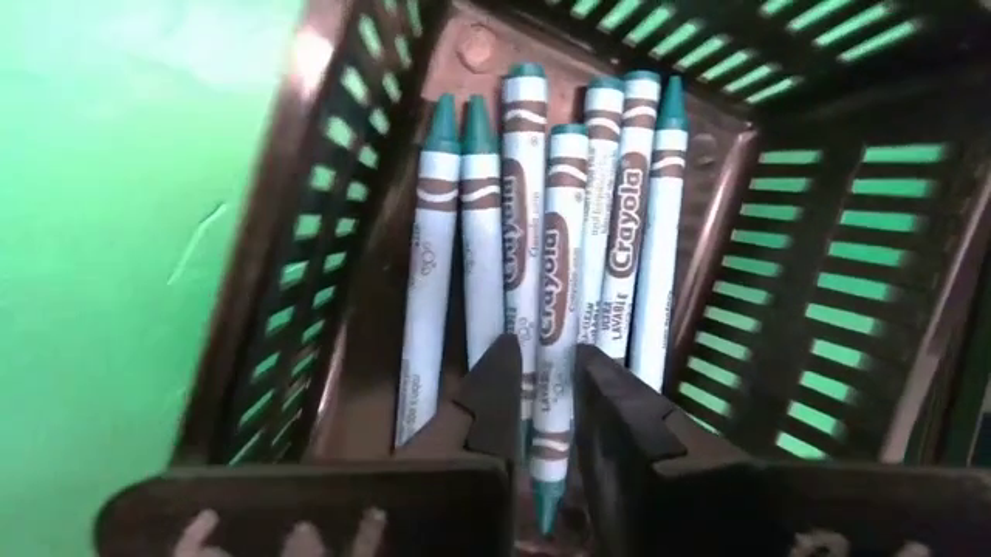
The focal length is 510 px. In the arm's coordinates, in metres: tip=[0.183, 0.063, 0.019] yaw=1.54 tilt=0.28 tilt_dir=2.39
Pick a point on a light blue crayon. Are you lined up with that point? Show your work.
Light blue crayon: pixel (541, 451)
Spot straight below the gripper: (532, 349)
Gap right in the picture: about -0.001 m
Gap up in the picture: about -0.018 m
Picture right, in the arm's axes = (cos(yaw), sin(yaw)) = (cos(1.54), sin(1.54)) = (0.031, 1.000)
Picture up, in the arm's axes = (-sin(yaw), cos(yaw)) = (-1.000, 0.031)
Move = gap right * picture right + gap up * picture up = -0.001 * (0.031, 1.000) + (-0.018) * (-1.000, 0.031) = (0.018, -0.002) m
New position = tip + move = (0.183, 0.063) + (0.018, -0.002) = (0.201, 0.061) m
Distance to move = sqrt(0.018^2 + (-0.002)^2) = 0.018 m
Lined up (within 0.02 m)? 0.018 < 0.02, so yes
